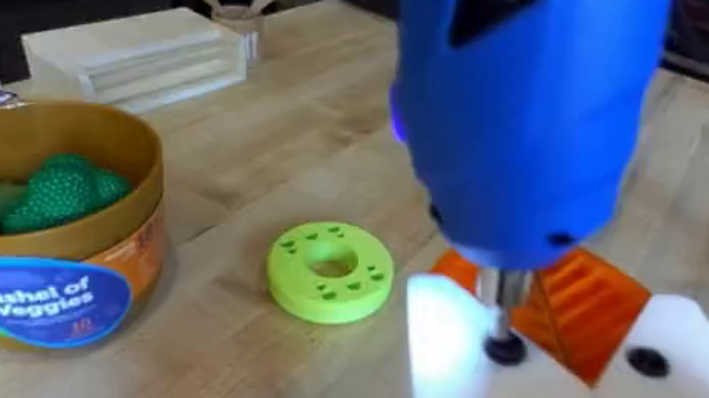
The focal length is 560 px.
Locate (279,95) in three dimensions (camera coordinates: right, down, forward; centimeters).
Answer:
(-8.4, -11.6, 63.7)

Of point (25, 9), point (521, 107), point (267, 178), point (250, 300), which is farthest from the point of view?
point (25, 9)

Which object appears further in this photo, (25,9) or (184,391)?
(25,9)

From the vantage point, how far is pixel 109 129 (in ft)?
1.233

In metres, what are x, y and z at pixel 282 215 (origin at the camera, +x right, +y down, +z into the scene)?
(-0.058, 0.013, 0.459)

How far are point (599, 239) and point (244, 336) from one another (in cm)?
31.4

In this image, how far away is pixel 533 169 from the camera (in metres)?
0.080

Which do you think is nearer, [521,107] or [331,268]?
[521,107]

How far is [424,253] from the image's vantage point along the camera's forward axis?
17.18 inches

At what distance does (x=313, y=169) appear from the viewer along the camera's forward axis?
51.9 cm

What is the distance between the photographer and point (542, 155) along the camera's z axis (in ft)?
0.257

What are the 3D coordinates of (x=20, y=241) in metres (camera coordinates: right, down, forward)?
(-0.155, 0.020, 0.266)

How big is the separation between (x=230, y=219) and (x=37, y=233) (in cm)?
18.7

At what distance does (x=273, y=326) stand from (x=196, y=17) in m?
0.427

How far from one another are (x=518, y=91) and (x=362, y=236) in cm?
34.3

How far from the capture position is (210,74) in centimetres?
62.1

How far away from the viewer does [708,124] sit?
0.703m

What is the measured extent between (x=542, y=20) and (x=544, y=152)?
0.018 metres

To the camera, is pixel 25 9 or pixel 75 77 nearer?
pixel 75 77

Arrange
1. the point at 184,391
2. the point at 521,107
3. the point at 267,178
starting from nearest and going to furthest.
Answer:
the point at 521,107 < the point at 184,391 < the point at 267,178

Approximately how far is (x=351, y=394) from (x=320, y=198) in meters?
0.197

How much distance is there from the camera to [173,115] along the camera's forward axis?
22.55 inches

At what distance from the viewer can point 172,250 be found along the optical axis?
1.352 feet
